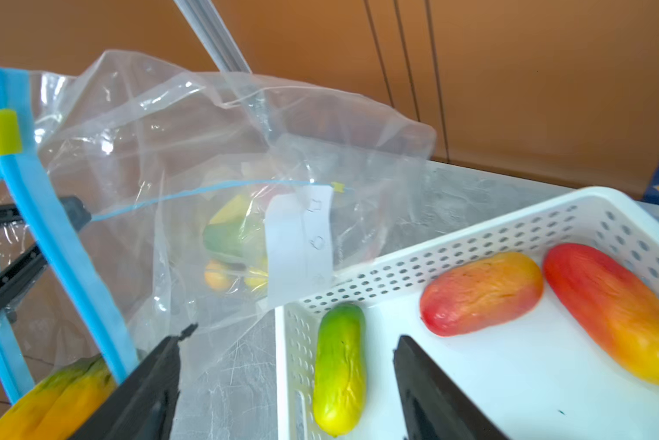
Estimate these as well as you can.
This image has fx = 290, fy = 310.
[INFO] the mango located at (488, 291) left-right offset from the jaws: 19.2 centimeters right
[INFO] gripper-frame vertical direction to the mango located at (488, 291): down
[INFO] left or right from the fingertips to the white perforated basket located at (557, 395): right
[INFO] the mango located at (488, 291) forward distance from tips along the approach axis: 14.7 centimeters
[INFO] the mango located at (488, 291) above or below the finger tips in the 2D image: above
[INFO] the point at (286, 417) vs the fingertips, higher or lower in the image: lower
